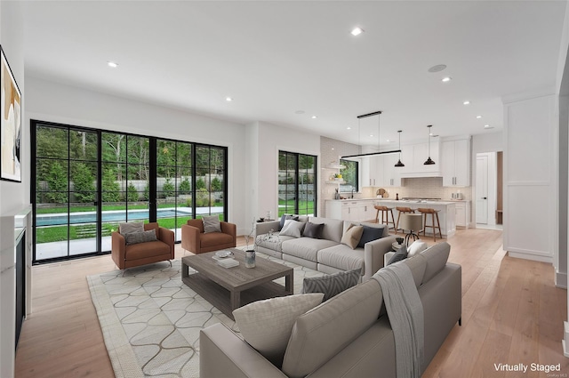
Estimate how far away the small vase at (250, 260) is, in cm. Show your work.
Opposite edges: (250, 249), (250, 268)
True span ~ 22.0 cm
Span in pixels = 268 - 249 = 19 px
Focal length ~ 260 px
Distance = focal length * true span / span in pixels = 260 * 22.0 / 19 = 301.1 cm
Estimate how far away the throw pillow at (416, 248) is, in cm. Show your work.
Opposite edges: (407, 256), (427, 244)
True span ~ 22.9 cm
Span in pixels = sqrt((427 - 407)**2 + (256 - 244)**2) = 23 px
Distance = focal length * true span / span in pixels = 260 * 22.9 / 23 = 258.9 cm
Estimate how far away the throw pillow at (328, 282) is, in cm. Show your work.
Opposite edges: (302, 291), (360, 281)
True span ~ 36.7 cm
Span in pixels = sqrt((360 - 302)**2 + (291 - 281)**2) = 59 px
Distance = focal length * true span / span in pixels = 260 * 36.7 / 59 = 161.7 cm
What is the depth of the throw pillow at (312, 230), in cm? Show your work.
Opposite edges: (303, 229), (322, 231)
True span ~ 34.3 cm
Span in pixels = sqrt((322 - 303)**2 + (231 - 229)**2) = 19 px
Distance = focal length * true span / span in pixels = 260 * 34.3 / 19 = 469.4 cm
